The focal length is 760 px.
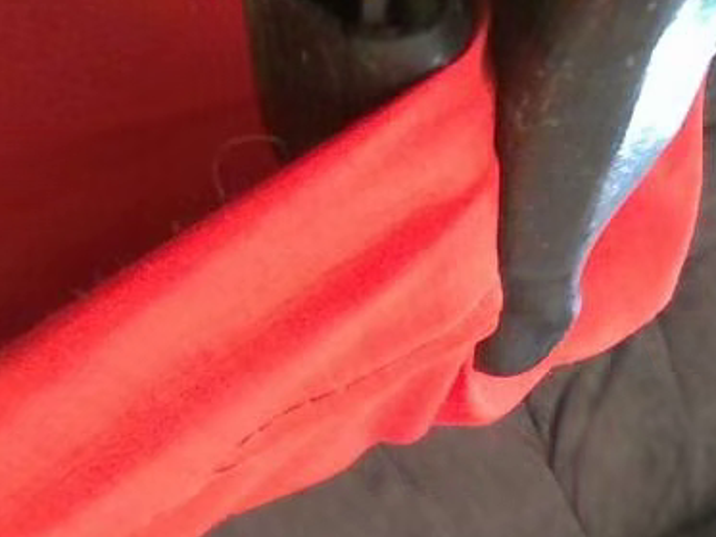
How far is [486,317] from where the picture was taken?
73 mm

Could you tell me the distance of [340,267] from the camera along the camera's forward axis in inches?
2.36

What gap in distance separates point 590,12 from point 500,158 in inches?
0.51

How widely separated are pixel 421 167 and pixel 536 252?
0.68 inches

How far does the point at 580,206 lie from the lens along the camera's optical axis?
0.07 meters

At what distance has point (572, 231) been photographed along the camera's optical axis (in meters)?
0.07

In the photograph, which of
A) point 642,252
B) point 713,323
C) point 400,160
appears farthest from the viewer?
point 713,323

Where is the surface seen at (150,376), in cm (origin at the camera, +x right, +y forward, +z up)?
(-1.6, 5.8, -0.8)

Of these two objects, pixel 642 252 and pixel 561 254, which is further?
pixel 642 252

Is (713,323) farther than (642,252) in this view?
Yes

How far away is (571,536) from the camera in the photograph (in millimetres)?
567

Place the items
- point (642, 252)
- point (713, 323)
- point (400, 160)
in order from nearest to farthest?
point (400, 160)
point (642, 252)
point (713, 323)

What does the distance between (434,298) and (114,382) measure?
0.03 m

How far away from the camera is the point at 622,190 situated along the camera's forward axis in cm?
6.5

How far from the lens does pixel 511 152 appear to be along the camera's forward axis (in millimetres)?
63

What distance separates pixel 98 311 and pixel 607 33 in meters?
0.04

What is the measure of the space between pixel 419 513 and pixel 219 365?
0.50 m

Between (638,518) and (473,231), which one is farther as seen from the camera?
(638,518)

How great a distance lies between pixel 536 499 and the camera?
1.867ft

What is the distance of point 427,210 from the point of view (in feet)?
0.20

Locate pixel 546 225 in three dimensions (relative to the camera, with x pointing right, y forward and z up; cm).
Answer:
(1.7, 6.7, 0.4)

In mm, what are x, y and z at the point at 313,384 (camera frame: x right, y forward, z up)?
(-4, 66, -10)
